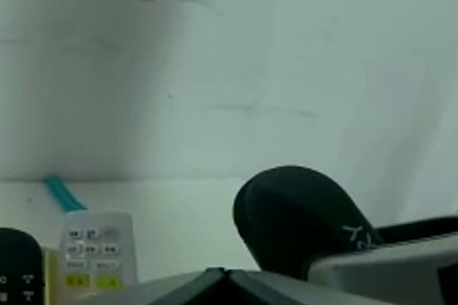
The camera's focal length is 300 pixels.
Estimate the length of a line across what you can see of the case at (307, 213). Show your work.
True size ≈ 6.4 cm
Edge pixels: (247, 244), (348, 194)
Size in the image = √((348 - 247)² + (244 - 194)²) = 113 px
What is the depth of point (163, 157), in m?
0.468
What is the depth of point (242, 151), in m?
0.554
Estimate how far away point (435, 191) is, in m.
1.391
